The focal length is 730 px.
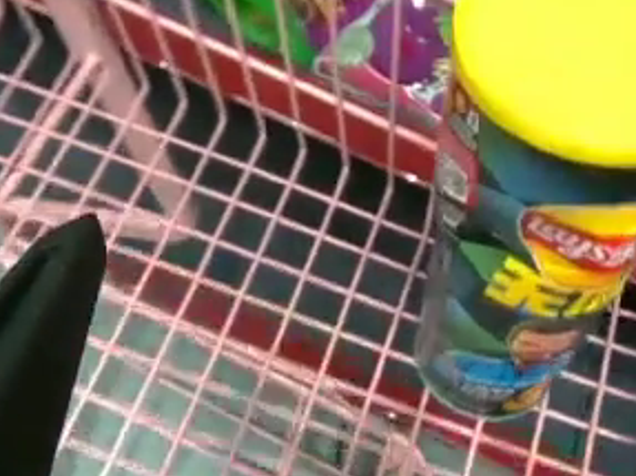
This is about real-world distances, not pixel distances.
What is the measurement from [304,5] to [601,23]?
1.253ft

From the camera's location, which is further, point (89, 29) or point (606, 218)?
point (89, 29)

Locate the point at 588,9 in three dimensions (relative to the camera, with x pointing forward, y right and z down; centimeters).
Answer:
(16.6, 6.2, -5.2)

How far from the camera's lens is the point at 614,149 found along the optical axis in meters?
0.150

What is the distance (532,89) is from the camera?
157 mm

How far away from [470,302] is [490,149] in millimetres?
74

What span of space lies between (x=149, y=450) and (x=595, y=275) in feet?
2.587

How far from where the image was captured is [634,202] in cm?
16.5

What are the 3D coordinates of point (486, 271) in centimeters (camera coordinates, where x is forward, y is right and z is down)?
(21.2, 5.0, 1.0)

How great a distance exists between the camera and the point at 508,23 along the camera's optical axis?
16.5 cm

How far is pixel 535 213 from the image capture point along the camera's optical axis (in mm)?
178

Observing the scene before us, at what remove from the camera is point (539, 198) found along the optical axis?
6.75 inches

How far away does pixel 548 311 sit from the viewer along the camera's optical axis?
0.217 m

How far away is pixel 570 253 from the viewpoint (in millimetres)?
186

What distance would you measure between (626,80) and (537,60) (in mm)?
19

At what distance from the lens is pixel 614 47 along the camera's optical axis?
0.528 feet

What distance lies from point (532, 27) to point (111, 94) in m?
0.339

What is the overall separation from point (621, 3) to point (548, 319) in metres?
0.097

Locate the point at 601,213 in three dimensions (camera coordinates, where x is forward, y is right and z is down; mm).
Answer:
(170, 68, -6)
